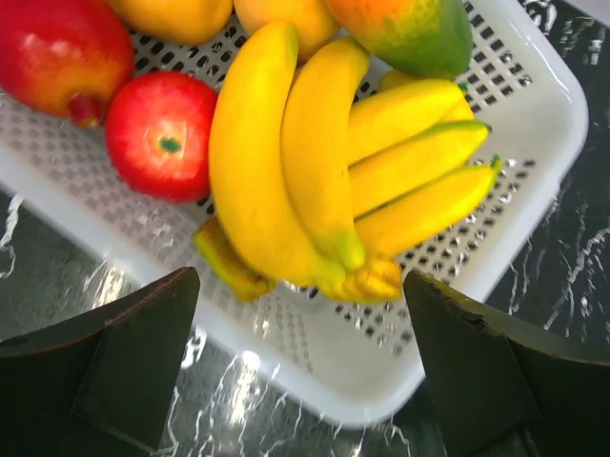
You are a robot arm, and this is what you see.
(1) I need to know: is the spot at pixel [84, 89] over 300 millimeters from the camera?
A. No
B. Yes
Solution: A. No
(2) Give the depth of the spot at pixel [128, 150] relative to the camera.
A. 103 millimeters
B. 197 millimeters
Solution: B. 197 millimeters
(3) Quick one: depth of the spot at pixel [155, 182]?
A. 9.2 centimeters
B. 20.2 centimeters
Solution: B. 20.2 centimeters
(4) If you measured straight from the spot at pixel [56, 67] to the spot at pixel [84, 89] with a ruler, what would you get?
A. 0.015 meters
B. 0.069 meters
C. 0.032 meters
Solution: A. 0.015 meters
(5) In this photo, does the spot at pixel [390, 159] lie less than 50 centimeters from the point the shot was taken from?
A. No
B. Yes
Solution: B. Yes
